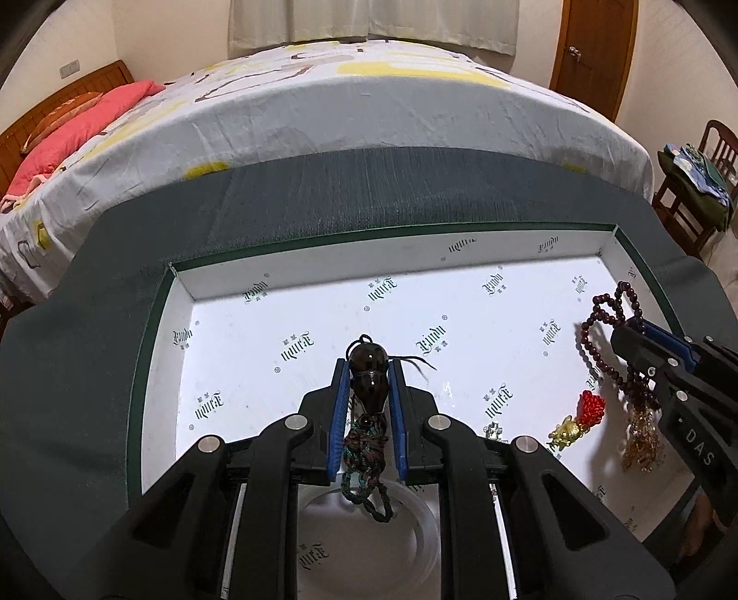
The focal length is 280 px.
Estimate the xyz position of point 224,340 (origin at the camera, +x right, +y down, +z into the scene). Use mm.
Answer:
(-84, 25, 148)

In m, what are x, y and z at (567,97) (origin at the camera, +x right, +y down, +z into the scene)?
(1.462, -1.481, 1.307)

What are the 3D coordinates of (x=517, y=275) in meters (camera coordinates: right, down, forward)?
(0.100, -0.015, 0.175)

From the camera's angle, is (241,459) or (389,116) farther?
(389,116)

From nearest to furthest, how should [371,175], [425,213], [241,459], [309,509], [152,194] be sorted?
[241,459] < [309,509] < [425,213] < [371,175] < [152,194]

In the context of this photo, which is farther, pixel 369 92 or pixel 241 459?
pixel 369 92

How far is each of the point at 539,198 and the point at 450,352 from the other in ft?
0.78

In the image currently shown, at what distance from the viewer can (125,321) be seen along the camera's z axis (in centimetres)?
15.6

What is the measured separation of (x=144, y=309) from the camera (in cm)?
16.2

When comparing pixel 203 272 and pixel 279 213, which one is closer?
pixel 203 272

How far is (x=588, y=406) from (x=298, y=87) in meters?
0.43

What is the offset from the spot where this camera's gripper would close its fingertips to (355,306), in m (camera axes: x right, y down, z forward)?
(-0.008, -0.030, 0.031)

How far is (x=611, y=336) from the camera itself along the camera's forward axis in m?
0.13

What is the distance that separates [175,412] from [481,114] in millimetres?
442

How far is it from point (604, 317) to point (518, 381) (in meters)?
0.08

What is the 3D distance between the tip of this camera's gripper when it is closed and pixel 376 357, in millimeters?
16

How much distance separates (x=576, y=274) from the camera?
176 millimetres

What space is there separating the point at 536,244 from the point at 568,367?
0.282 feet

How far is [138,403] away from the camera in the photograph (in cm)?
9.5

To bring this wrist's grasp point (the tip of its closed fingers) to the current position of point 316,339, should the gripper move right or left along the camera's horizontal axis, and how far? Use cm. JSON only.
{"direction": "left", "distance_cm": 2.8}

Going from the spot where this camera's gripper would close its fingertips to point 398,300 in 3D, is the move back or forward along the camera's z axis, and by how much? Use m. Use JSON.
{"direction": "forward", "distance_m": 0.033}

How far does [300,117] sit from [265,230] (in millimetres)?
186

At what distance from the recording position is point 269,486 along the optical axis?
0.161 ft

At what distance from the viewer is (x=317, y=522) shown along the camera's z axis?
9.5cm

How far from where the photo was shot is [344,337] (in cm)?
15.0

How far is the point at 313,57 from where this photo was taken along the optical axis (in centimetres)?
54.7

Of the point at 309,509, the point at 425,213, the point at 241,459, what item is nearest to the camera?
the point at 241,459
